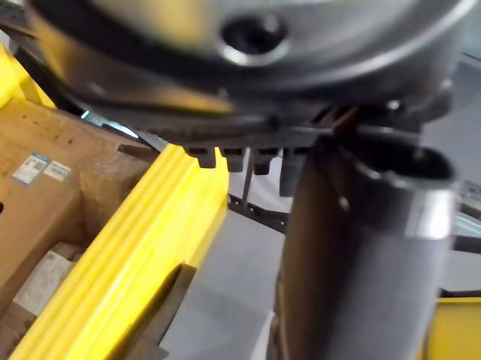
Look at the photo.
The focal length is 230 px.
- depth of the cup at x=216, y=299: not in frame
